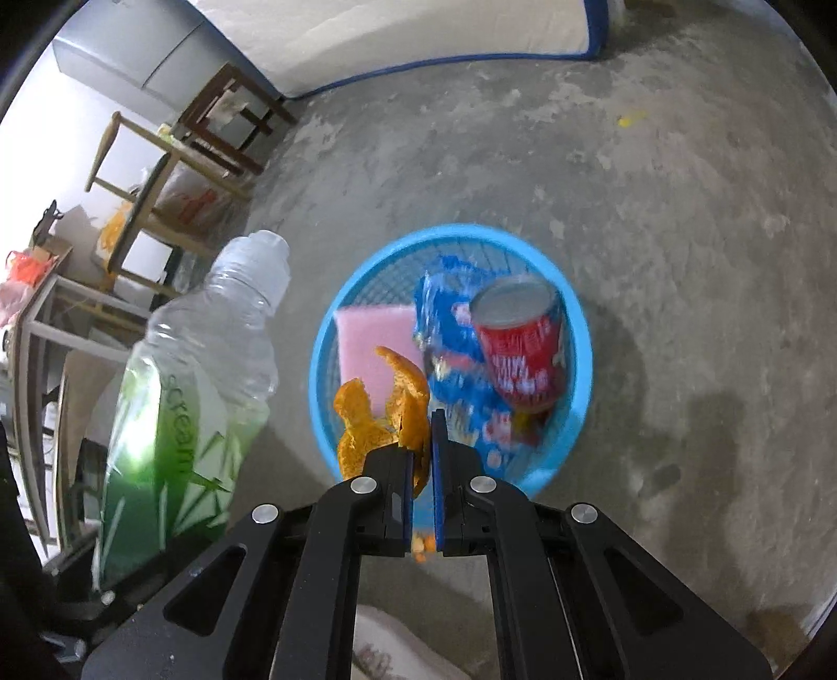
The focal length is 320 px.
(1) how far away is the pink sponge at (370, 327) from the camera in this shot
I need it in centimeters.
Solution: Around 29.2 centimeters.
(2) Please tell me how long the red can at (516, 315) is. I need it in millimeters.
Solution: That's around 102 millimeters.
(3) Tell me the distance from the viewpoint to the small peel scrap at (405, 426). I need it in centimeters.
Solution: Looks like 9.9 centimeters.
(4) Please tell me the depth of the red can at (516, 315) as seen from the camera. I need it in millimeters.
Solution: I'd estimate 197 millimeters.
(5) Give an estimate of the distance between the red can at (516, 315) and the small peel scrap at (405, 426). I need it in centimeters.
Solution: That's roughly 12.5 centimeters.
